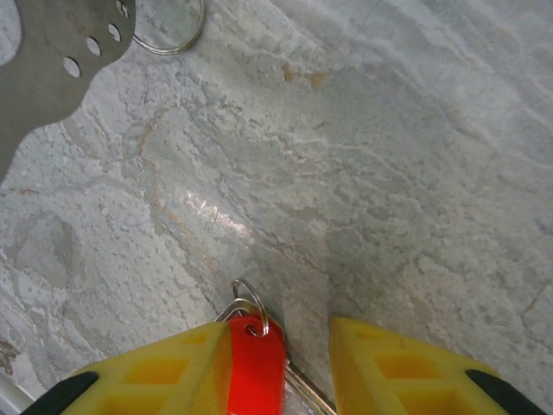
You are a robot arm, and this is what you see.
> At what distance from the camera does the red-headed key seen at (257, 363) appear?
around 94 mm
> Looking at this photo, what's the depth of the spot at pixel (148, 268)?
around 112 mm
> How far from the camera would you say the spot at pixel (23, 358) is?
around 142 mm
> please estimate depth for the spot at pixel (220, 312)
around 106 mm
